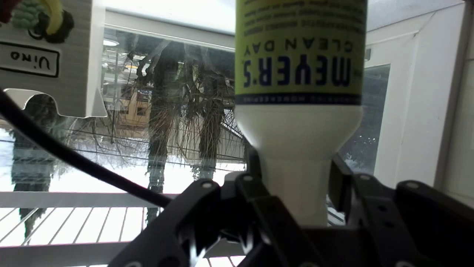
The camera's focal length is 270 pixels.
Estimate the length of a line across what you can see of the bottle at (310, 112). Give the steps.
Real span: about 6.1 cm
Edge pixels: (234, 110), (361, 114)
Span in pixels = sqrt((361 - 234)^2 + (114 - 110)^2) = 127 px
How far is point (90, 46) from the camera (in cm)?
30.7
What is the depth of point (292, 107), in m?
0.12
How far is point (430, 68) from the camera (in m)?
0.33
